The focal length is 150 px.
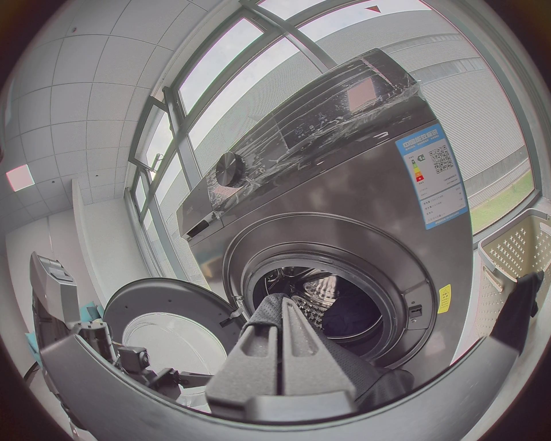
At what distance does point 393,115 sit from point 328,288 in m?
0.584

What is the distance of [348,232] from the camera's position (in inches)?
7.35

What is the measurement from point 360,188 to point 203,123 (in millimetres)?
1726

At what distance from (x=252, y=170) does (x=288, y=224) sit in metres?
0.098

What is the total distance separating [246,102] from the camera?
104.3 centimetres

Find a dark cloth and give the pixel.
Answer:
[519,310]

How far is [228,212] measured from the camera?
0.897 feet

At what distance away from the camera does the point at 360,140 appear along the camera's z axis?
0.145 meters

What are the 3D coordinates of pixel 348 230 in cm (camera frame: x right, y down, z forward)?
(9.6, 1.3, 18.5)

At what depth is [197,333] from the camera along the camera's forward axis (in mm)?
292

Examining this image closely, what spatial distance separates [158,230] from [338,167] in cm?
283.8

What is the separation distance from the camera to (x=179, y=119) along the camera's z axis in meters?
1.379

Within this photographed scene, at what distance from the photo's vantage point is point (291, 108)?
0.173 m

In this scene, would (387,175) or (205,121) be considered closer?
(387,175)

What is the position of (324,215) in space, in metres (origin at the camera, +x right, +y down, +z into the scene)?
(0.065, -0.007, 0.192)

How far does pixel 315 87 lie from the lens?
0.151m

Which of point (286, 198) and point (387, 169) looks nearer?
point (387, 169)

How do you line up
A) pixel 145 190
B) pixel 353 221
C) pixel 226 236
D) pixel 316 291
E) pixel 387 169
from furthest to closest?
pixel 145 190 → pixel 316 291 → pixel 226 236 → pixel 353 221 → pixel 387 169
